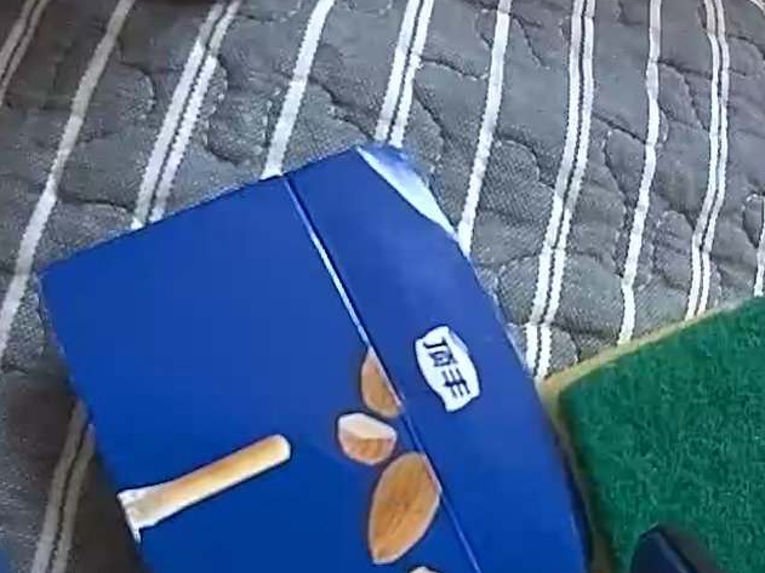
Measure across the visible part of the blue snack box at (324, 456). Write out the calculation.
Physical size: about 6.6 cm
Edge pixels: (135, 535), (526, 373)
Size in pixels = sqrt((526 - 135)^2 + (535 - 373)^2) = 423 px
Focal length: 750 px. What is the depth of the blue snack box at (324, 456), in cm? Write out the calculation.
Depth = focal length * physical size / size in pixels = 750 * 6.6 / 423 = 11.7 cm
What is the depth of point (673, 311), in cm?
16.3
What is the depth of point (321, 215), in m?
0.122
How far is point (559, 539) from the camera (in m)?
0.112
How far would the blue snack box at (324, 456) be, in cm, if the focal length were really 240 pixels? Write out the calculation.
Depth = focal length * physical size / size in pixels = 240 * 6.6 / 423 = 3.7 cm
